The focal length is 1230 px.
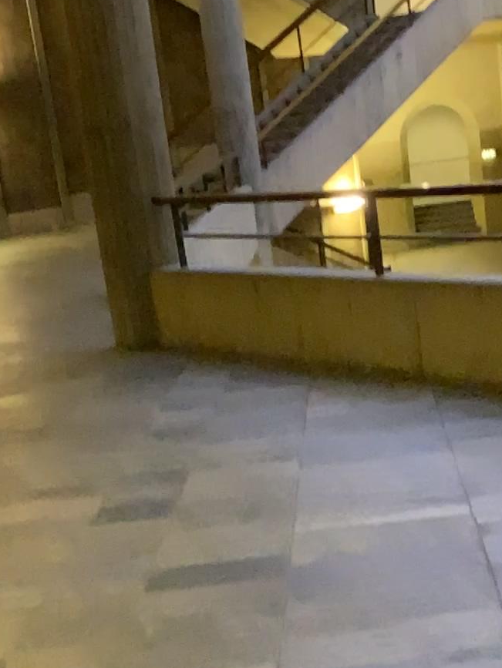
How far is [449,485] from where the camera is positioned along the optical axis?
4.26 m

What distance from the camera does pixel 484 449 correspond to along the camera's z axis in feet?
15.1

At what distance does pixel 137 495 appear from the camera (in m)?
4.66

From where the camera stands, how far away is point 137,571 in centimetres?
387

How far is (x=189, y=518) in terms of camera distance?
4306mm

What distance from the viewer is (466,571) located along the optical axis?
11.5ft

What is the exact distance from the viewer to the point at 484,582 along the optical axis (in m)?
3.39
